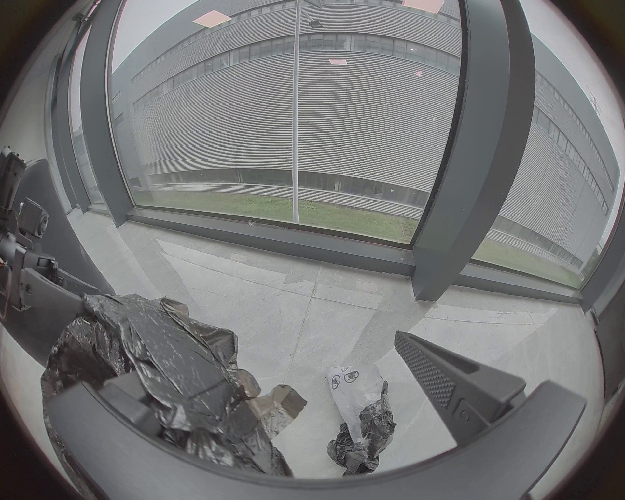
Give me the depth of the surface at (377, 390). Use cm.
approximately 18.6 centimeters
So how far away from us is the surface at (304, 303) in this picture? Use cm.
approximately 38.1 centimeters
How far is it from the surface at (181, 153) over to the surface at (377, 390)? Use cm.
approximately 82.2 centimeters
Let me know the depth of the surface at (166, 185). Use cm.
approximately 55.5 centimeters
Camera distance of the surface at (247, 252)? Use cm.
approximately 50.5 centimeters
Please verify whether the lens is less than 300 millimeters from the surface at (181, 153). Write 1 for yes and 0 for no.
0
